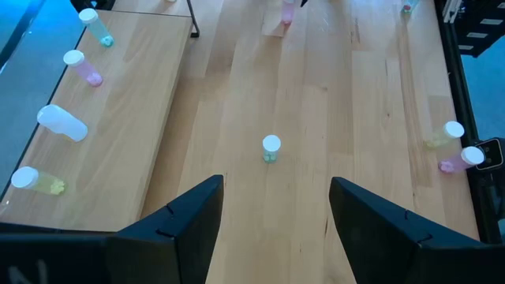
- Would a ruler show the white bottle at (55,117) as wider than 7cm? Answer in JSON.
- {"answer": false}
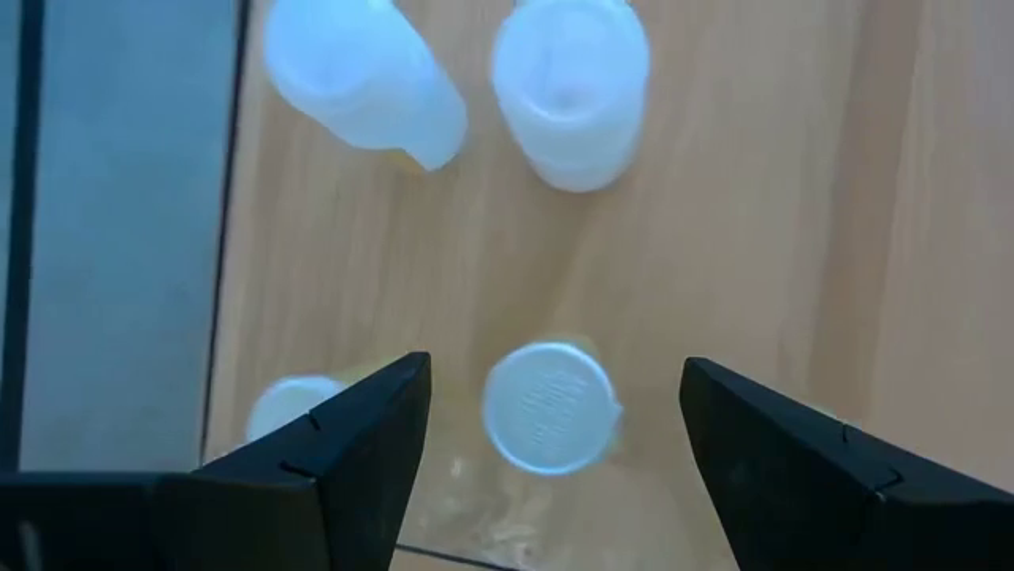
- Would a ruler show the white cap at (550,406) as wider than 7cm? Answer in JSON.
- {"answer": false}
